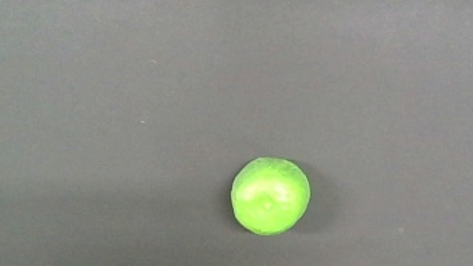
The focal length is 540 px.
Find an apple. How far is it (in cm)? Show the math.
Location: (269, 195)
Opposite edges: (230, 197), (310, 197)
Size in the image = 310 - 230 = 80 px
Actual size: about 7.6 cm
Depth = focal length * actual size / size in the image = 540 * 7.6 / 80 = 51.3 cm
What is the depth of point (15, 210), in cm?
57.2
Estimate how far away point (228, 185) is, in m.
0.566
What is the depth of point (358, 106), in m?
0.551
